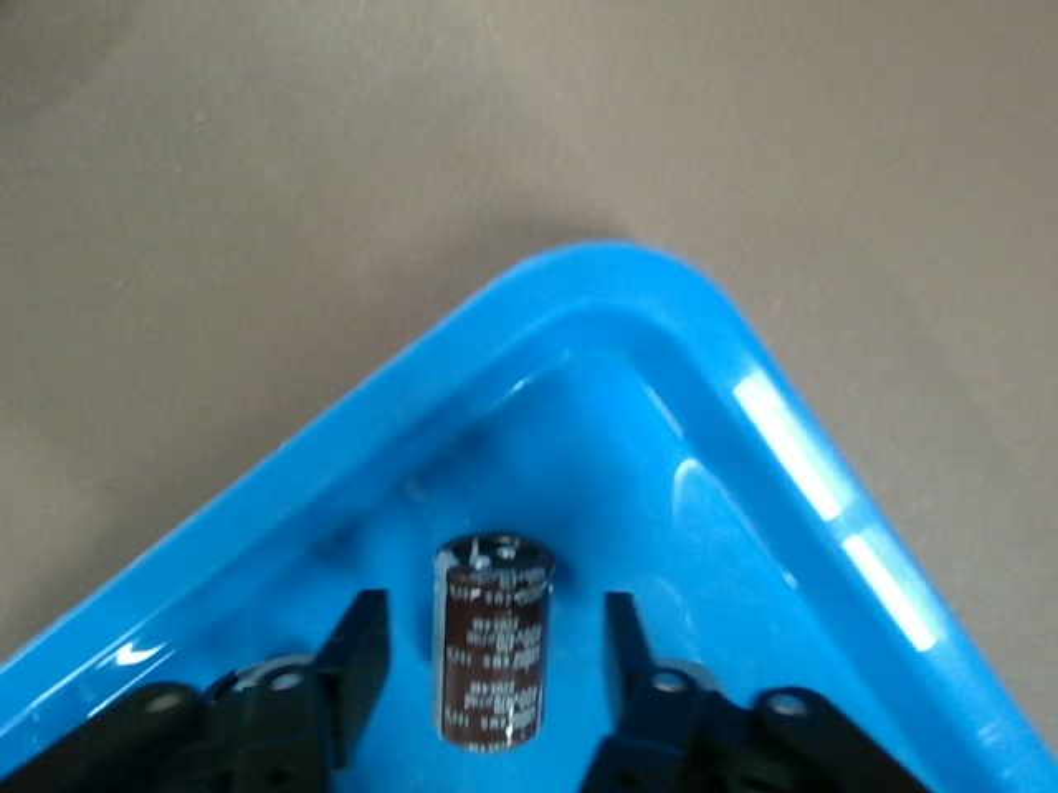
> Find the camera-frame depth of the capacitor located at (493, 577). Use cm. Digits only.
13.6
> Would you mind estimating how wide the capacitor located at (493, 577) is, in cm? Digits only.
2.5
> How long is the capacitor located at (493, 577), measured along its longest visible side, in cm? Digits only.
4.8
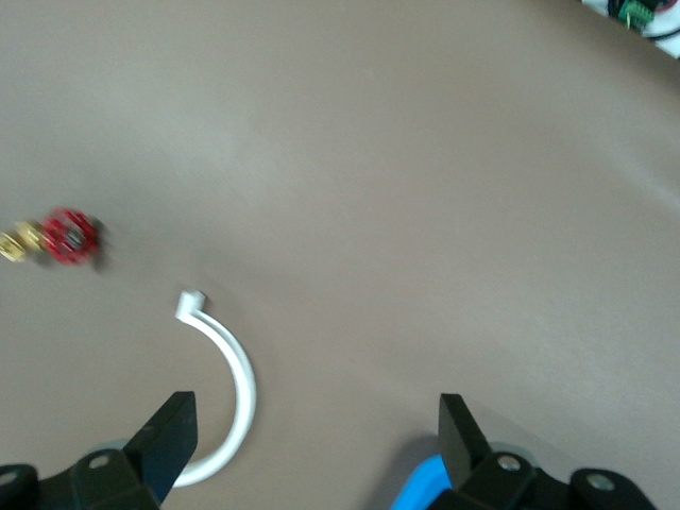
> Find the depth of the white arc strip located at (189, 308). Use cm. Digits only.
37.4
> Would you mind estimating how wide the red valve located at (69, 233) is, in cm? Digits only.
4.8
